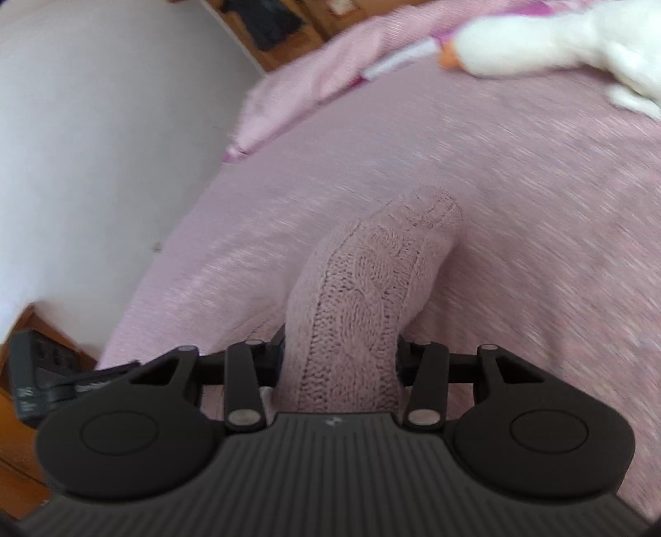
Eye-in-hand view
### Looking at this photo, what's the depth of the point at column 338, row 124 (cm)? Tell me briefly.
Estimated at 73.7 cm.

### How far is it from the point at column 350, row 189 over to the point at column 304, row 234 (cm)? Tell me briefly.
Close to 9.9 cm.

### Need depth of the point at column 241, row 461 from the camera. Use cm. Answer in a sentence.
The camera is 4.3 cm from the point at column 241, row 461.

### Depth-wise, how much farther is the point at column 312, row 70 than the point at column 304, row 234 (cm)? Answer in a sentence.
My estimate is 52.3 cm.

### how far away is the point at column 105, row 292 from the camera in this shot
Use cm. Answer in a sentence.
That's 149.2 cm.

